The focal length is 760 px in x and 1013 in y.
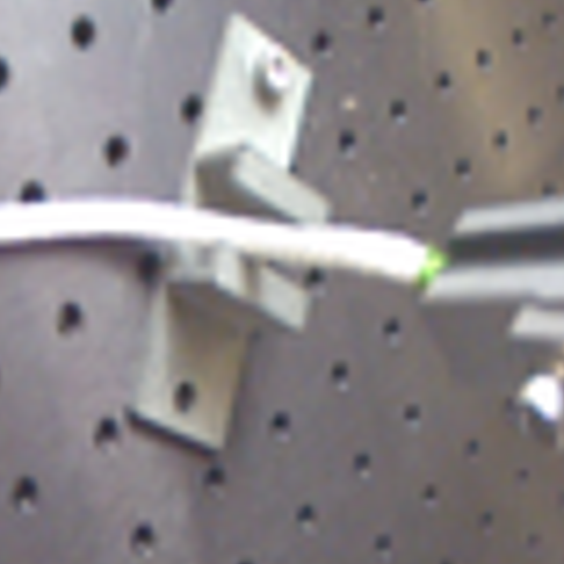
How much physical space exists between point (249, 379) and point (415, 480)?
7.6 centimetres

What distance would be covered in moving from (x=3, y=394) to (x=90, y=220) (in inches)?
1.53

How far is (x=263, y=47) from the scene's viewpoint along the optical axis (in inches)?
8.68

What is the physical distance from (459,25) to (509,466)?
13.2 cm

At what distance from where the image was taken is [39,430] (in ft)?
0.605

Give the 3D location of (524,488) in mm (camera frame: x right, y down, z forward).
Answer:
(100, 64, 300)

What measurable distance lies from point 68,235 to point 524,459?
203 millimetres

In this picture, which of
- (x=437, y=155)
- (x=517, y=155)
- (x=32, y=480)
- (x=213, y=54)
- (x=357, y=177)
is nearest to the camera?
(x=32, y=480)

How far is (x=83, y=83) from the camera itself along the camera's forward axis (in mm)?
190

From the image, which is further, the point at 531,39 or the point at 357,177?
the point at 531,39

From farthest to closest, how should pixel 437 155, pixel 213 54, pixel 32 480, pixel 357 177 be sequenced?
pixel 437 155
pixel 357 177
pixel 213 54
pixel 32 480

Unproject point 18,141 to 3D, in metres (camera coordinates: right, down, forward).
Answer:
(-0.066, -0.026, 0.181)

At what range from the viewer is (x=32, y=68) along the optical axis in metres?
0.182

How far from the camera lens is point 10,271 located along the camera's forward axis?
0.180 metres

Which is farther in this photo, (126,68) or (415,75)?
(415,75)

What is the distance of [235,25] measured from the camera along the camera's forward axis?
0.703 ft

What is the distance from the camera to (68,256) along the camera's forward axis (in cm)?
18.9

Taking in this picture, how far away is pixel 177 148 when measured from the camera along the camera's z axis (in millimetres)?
207

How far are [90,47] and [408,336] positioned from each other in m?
0.130

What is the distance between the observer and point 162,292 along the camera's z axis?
0.662 feet

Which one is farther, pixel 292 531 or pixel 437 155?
pixel 437 155

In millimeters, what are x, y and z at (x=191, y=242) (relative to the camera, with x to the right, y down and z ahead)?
(-23, -8, 196)
